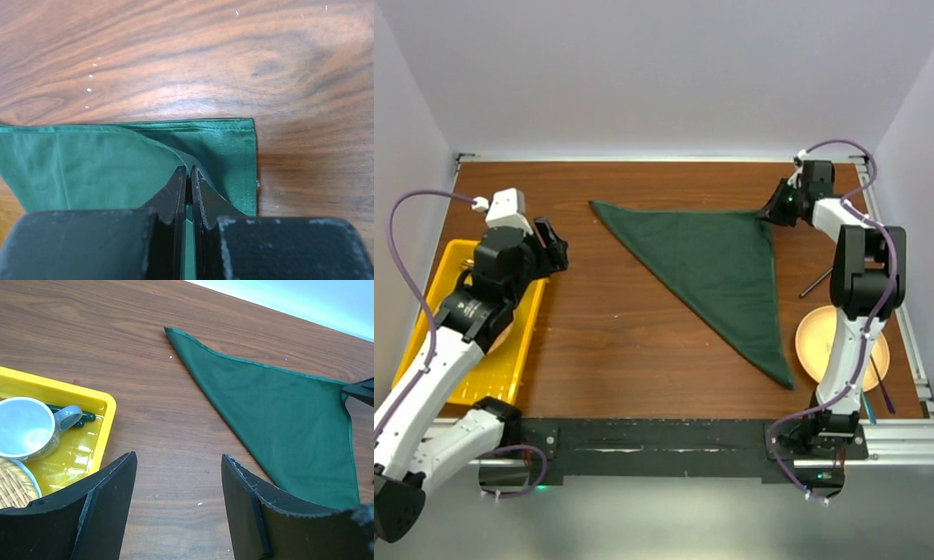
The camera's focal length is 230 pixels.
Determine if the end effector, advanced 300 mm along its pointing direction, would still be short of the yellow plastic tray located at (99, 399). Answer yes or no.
no
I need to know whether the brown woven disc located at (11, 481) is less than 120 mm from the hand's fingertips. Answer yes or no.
no
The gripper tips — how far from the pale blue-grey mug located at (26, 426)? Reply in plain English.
It's 229 mm.
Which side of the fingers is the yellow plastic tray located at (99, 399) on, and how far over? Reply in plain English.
116 mm to the left, roughly.
